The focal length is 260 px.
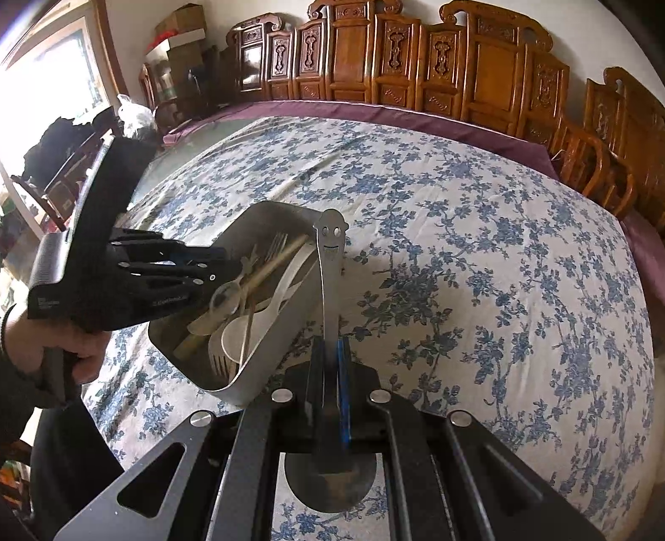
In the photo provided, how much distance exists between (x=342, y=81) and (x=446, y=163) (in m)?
1.027

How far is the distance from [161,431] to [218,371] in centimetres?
9.9

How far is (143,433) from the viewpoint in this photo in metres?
0.178

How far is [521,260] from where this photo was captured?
0.910ft

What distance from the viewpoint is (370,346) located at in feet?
0.763

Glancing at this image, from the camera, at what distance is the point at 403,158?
17.69 inches

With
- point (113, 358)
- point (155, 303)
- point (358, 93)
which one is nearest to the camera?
point (155, 303)

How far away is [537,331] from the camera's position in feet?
0.703

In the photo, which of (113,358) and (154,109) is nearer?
(113,358)

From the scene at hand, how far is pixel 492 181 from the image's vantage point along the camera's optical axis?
1.289 ft

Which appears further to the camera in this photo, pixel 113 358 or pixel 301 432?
pixel 113 358

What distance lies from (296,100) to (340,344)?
1.566 meters

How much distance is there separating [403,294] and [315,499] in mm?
215

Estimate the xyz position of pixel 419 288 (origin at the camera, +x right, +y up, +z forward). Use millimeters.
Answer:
(93, -18, 268)

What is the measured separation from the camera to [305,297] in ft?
0.764

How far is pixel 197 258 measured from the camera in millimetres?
202

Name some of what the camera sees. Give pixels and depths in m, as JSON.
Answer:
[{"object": "table", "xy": [479, 233], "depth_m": 0.311}, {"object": "steel smiley-handled spoon", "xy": [331, 267], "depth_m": 0.147}]

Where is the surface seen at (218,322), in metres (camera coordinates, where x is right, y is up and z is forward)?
(-0.113, -0.051, 0.238)
